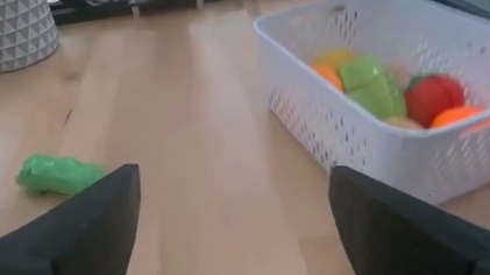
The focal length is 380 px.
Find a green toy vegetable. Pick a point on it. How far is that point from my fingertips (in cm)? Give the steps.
Where the fingertips would meet: at (240, 187), depth: about 10.9 cm
Green toy vegetable: at (58, 174), depth: about 29.9 cm
Forward = object depth - fingertip depth = 29.9 - 10.9 = 19.0 cm
Right of the fingertips: about -12.6 cm
Down from the fingertips: about 2.2 cm
Distance = sqrt(forward^2 + right^2 + down^2) = sqrt(19.0^2 + (-12.6)^2 + 2.2^2) = 22.9 cm
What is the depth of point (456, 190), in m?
0.252
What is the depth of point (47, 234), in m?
0.063
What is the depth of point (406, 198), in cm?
8.3
